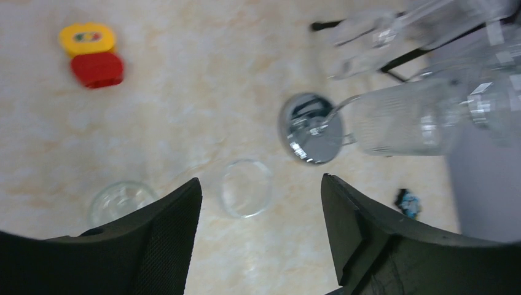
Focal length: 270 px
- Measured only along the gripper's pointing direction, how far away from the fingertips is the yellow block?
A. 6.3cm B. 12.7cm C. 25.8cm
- C
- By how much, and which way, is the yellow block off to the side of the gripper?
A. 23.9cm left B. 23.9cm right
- A
